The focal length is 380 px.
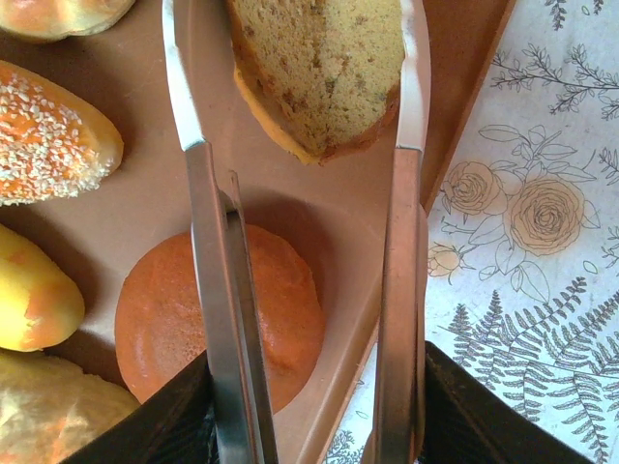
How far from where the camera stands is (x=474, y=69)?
0.181 m

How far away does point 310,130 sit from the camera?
12.8cm

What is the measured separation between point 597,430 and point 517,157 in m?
0.151

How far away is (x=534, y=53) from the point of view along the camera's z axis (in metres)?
0.183

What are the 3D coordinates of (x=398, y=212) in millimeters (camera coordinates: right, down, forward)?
(19, -5, 83)

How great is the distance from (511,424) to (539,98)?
18.0 centimetres

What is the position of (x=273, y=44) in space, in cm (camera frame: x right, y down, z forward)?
(-1.2, -6.2, 12.2)

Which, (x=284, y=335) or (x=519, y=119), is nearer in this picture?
(x=284, y=335)

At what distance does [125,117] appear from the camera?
7.28 inches

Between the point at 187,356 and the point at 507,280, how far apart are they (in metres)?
0.158

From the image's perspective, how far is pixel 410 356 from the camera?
0.076 m

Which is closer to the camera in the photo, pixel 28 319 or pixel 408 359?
pixel 408 359

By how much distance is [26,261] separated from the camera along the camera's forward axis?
17.3 cm

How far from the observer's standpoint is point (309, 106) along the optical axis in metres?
0.126

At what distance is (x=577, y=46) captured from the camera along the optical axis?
18.3 centimetres

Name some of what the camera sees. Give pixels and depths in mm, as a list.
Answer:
- round dark bun (271,319): 148 mm
- flat brown tray (144,208): 189 mm
- sesame roll (47,135): 149 mm

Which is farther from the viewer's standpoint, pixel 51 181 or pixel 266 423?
pixel 51 181

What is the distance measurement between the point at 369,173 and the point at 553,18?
4.60 inches
